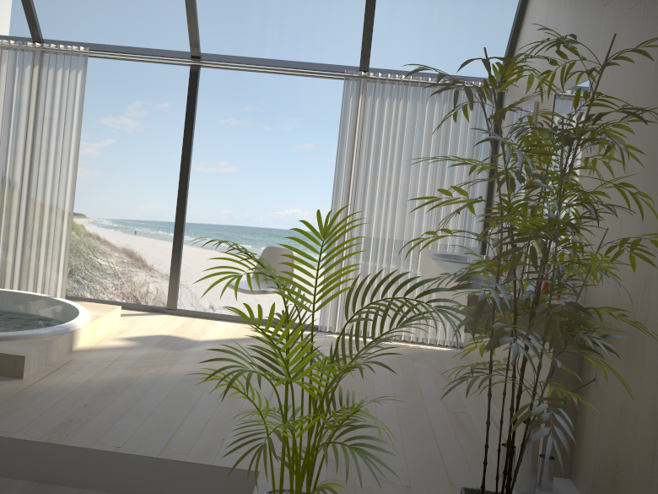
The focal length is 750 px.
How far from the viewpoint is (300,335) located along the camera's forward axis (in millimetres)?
2477

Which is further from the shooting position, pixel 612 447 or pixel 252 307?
pixel 252 307

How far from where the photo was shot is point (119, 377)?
166 inches

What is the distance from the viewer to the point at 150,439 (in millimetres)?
3339

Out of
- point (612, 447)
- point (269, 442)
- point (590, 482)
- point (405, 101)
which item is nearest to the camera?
point (269, 442)

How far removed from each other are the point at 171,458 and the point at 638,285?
1980mm

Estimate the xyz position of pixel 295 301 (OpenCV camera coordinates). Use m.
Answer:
(-0.10, 0.16, 2.26)

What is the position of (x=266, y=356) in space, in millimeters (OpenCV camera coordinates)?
(-206, 356, 2458)

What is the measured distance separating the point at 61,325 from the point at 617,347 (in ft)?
10.5

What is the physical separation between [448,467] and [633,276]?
119 centimetres

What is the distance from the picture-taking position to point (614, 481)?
2.95 metres

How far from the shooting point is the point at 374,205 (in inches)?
231

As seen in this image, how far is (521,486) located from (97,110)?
13.8 metres

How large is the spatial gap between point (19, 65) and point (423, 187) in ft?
11.2

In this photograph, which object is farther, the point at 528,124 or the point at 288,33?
the point at 288,33

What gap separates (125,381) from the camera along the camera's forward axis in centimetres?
416

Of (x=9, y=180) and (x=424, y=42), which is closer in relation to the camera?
(x=9, y=180)

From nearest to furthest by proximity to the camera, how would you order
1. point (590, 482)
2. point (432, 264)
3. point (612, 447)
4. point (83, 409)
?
point (612, 447) < point (590, 482) < point (83, 409) < point (432, 264)

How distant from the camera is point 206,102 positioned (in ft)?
52.3

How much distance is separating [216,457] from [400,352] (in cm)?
266

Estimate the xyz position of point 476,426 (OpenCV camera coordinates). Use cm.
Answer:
(78, 95, 409)

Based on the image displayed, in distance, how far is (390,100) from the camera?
5.84m

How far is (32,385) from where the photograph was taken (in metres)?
3.89
